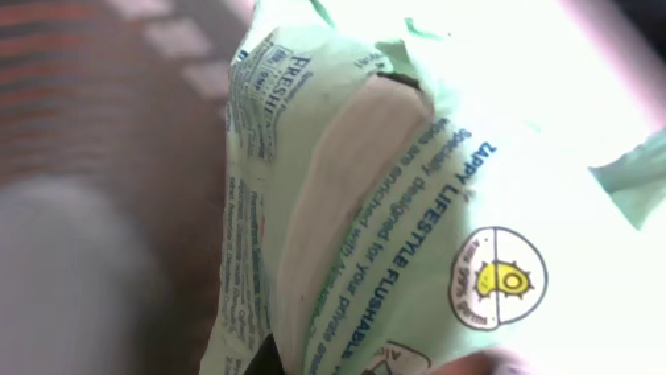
Point (98, 196) appears at a camera distance of 0.366 metres.
The distance between the lens and point (65, 159) is 0.351 metres.
In this photo, of point (0, 255) and point (426, 334), the one closer to the camera is point (426, 334).
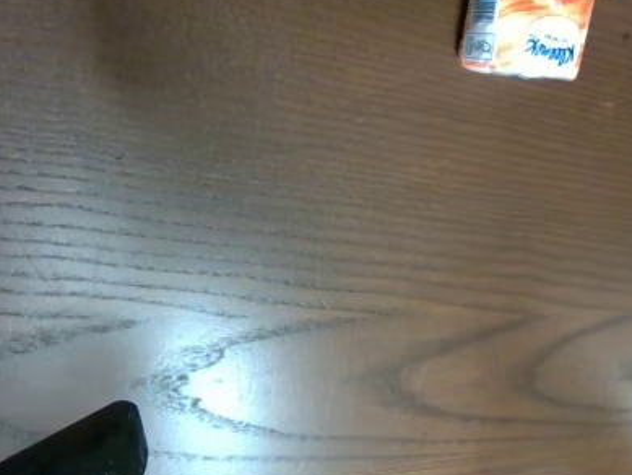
Point (137, 130) appears at a camera distance of 0.221 metres.
The distance between the lens and point (142, 251) is 0.236 metres.
In this photo, of point (611, 75) and point (51, 236), the one closer to the camera is point (51, 236).
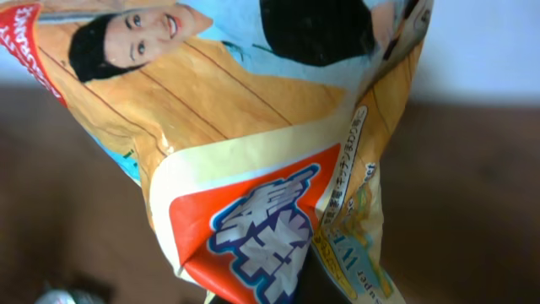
Point (434, 142) appears at a camera distance of 0.293 metres.
The distance between the lens and point (404, 285) is 0.234 metres.
In this photo, of point (529, 215) and point (132, 184), the one closer to the camera is point (529, 215).
